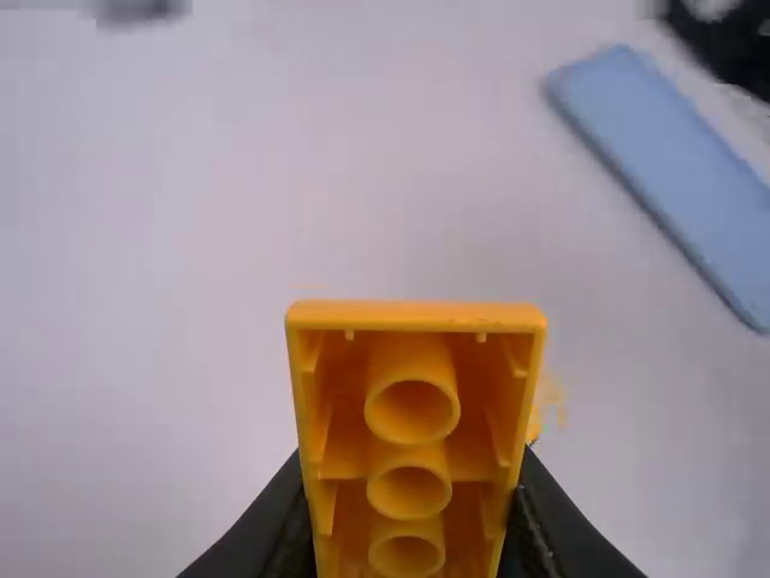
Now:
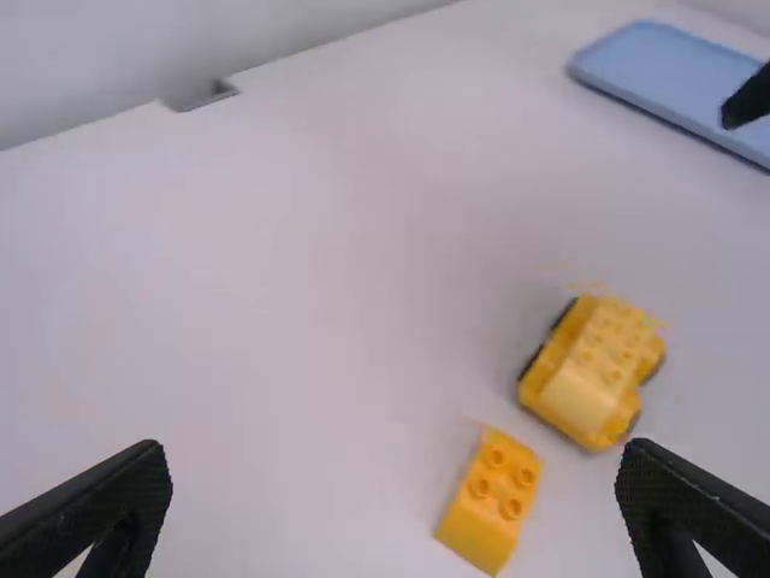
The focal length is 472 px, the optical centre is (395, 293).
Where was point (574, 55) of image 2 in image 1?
[558, 74]
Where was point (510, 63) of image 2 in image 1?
[494, 64]
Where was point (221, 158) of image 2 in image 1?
[158, 110]
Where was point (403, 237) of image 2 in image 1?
[339, 257]
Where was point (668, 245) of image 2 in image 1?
[580, 311]
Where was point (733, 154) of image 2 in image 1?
[661, 224]
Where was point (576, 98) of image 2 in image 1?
[546, 125]
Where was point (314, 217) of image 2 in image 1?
[251, 212]
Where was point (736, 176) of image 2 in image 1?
[657, 249]
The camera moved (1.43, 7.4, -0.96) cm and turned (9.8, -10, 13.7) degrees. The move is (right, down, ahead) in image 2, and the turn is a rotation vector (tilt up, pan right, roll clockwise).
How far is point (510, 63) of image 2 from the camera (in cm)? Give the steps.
Match in image 1: (494, 64)
Lens distortion: small
With the camera's turn undone = (494, 64) rotated by (-9.8, 10, -13.7) degrees = (526, 124)
Parallax in y = 124 - 63 = 61 px
Pixels from centre = 124 - 293 = -169 px
Depth = (focal length * move down - pixels from centre * move ahead) / parallax = (472 * 7.4 - (-169) * (-0.96)) / 61 = (3492.8 - 162.24) / 61 = 3330.56 / 61 = 54.6 cm
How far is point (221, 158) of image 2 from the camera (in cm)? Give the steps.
Match in image 1: (158, 110)
Lens distortion: small
With the camera's turn undone = (158, 110) rotated by (-9.8, 10, -13.7) degrees = (237, 251)
Parallax in y = 251 - 158 = 93 px
Pixels from centre = 251 - 293 = -42 px
Depth = (focal length * move down - pixels from centre * move ahead) / parallax = (472 * 7.4 - (-42) * (-0.96)) / 93 = (3492.8 - 40.32) / 93 = 3452.48 / 93 = 37.1 cm
